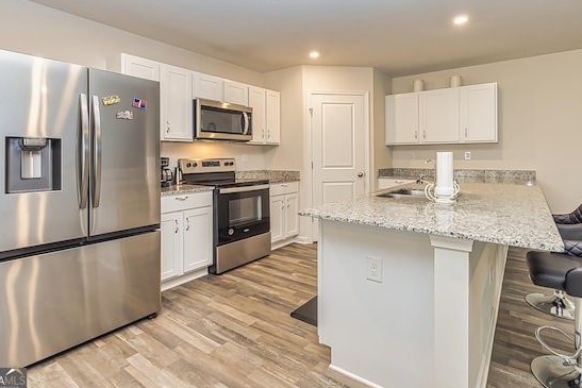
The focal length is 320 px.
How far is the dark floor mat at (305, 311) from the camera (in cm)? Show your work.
Opposite edges: (314, 296), (314, 326)
Physical size: about 22.5 cm
Size in the image = 326 - 296 = 30 px
Distance = focal length * physical size / size in the image = 320 * 22.5 / 30 = 240.0 cm
